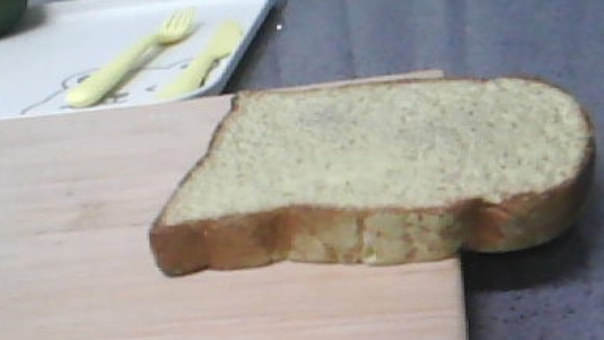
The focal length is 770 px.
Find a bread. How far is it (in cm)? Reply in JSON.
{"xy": [401, 170], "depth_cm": 25.9}
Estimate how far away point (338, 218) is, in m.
0.243
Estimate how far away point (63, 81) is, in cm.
50.7
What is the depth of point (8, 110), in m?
0.473
